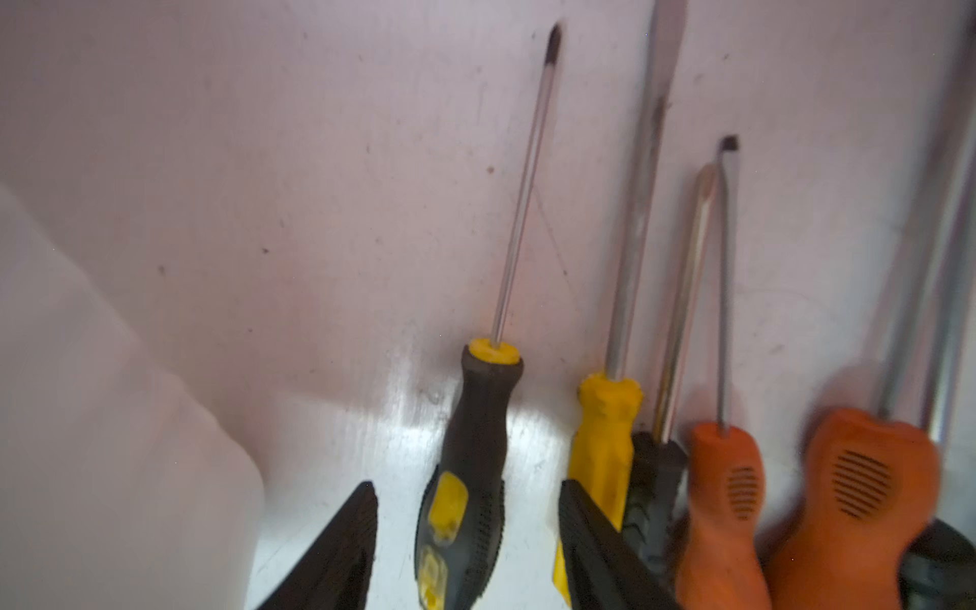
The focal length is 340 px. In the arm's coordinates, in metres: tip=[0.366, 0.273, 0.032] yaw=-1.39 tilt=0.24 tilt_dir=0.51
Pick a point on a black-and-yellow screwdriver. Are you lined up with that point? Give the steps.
Black-and-yellow screwdriver: pixel (472, 463)
Spot straight below the gripper: (477, 499)
Error right in the picture ≈ -0.002 m
Error up in the picture ≈ 0.012 m
Picture right, in the arm's axes = (cos(yaw), sin(yaw)) = (cos(-1.39), sin(-1.39)) = (0.180, -0.984)
Picture up, in the arm's axes = (-sin(yaw), cos(yaw)) = (0.984, 0.180)
Move = error right × picture right + error up × picture up = -0.002 × (0.180, -0.984) + 0.012 × (0.984, 0.180) = (0.011, 0.004) m
Goal = tip + move = (0.366, 0.273) + (0.011, 0.004) = (0.377, 0.277) m
Distance to move = √(0.011² + 0.004²) = 0.012 m
Lined up (within 0.02 m)? 0.012 < 0.02, so yes
